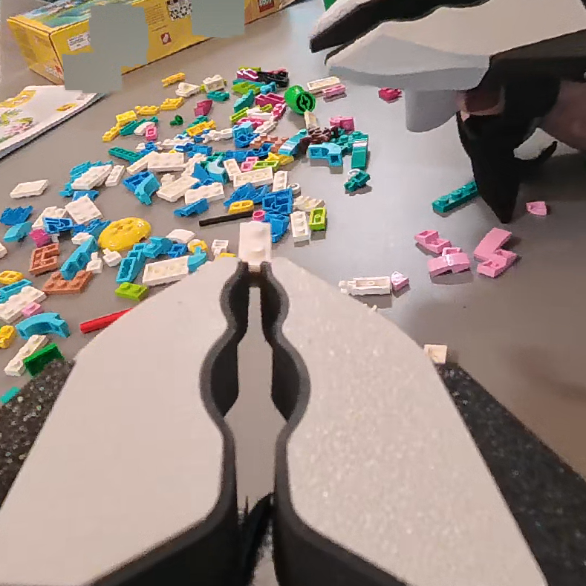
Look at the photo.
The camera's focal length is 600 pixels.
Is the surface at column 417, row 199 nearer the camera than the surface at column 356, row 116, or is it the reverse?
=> The surface at column 417, row 199
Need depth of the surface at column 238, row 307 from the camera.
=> 116 mm
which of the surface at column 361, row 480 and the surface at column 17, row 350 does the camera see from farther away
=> The surface at column 17, row 350
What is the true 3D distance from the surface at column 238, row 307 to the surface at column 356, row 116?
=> 333 mm
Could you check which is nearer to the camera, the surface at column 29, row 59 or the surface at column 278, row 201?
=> The surface at column 278, row 201
